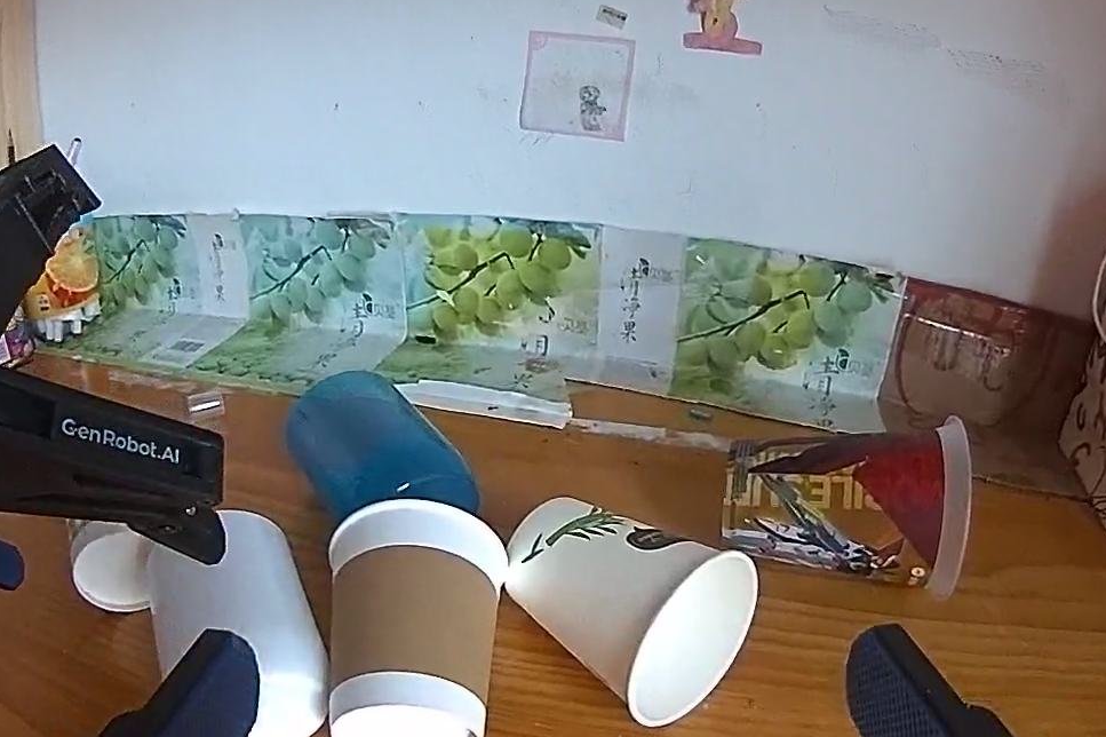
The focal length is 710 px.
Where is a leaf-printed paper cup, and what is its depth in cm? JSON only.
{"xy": [649, 609], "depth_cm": 22.6}
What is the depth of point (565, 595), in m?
0.25
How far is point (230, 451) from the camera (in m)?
0.41
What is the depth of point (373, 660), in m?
0.21
